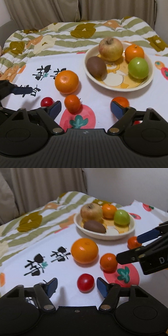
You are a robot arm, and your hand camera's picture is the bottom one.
Tell me the distance from the viewpoint to the cream plate @ (121, 234). Report lengths in centimetres. No need to be exact. Format: JSON

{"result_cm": 22}

what's the real distance the surface at (139, 268) to the cream plate @ (121, 234)
Report lengths in centimetres. No need to be exact. Format: JSON

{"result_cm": 9}

So how far is the red tomato @ (85, 282) from the surface at (63, 218), in centimetres? No need to be exact. Format: JSON

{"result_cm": 67}

Could you estimate how far the surface at (90, 227) is from the camera, in centimetres? No need to be exact. Format: JSON

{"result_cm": 25}

Judging by depth only, is the surface at (115, 193) nearer to the viewer than the surface at (63, 218)? Format: JSON

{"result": false}

Between the surface at (157, 233) and the surface at (45, 263), which is at greater depth? Format: JSON

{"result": "surface at (45, 263)"}

How far into the scene is the red tomato @ (85, 282), counting from the camera, in centimetres? No need to be exact. Format: JSON

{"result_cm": 16}

